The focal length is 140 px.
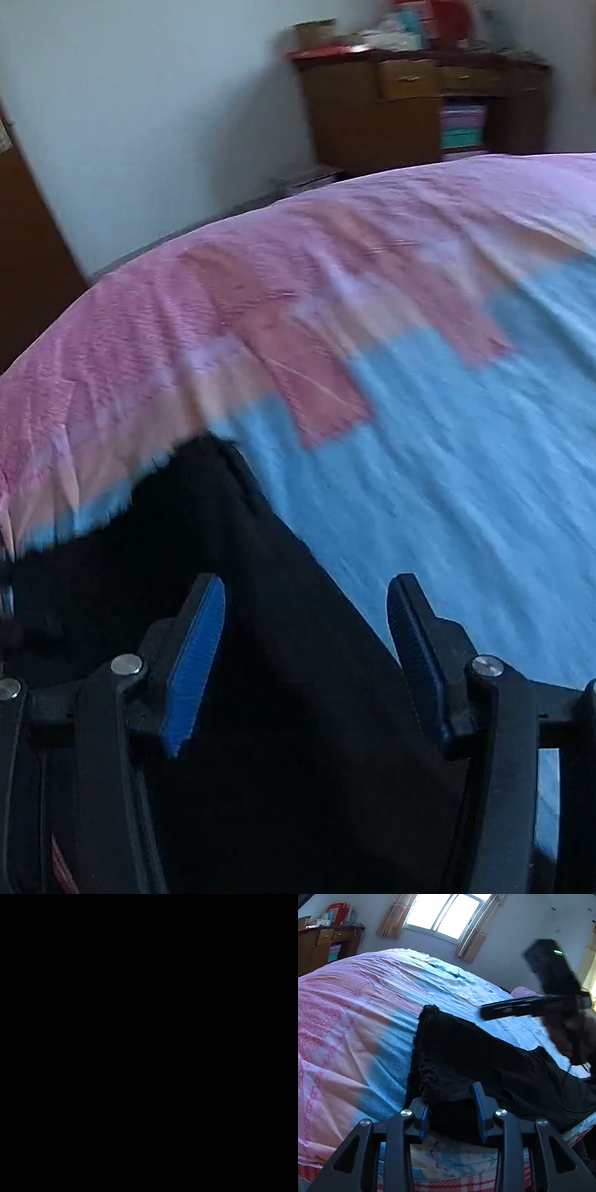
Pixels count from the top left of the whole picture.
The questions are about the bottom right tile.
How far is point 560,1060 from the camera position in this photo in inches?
18.58

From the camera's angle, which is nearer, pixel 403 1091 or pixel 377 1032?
pixel 403 1091

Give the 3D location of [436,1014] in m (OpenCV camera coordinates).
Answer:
(-0.015, -0.037, 0.179)

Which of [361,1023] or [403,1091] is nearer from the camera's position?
[403,1091]

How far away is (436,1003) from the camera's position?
0.313m

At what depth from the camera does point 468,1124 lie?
4.38 inches

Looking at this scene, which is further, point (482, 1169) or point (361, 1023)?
point (361, 1023)

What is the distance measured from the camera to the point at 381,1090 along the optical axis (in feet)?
0.398

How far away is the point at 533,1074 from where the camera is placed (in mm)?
218

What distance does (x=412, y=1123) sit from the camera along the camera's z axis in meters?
0.072

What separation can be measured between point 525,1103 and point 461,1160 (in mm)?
118

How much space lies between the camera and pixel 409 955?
619 millimetres

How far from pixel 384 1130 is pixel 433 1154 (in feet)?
0.208

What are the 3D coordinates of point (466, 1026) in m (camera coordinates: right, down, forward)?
(0.026, -0.021, 0.186)

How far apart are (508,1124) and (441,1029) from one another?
0.438ft

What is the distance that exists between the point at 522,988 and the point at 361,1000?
170.2cm

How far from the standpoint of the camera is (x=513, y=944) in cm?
180.3
